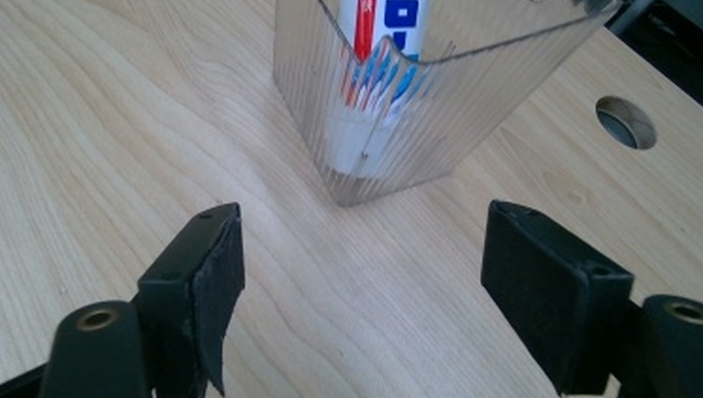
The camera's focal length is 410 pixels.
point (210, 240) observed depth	7.9cm
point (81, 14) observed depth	23.2cm
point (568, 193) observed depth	26.4cm
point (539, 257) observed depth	8.1cm
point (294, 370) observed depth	17.3cm
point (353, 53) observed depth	14.3cm
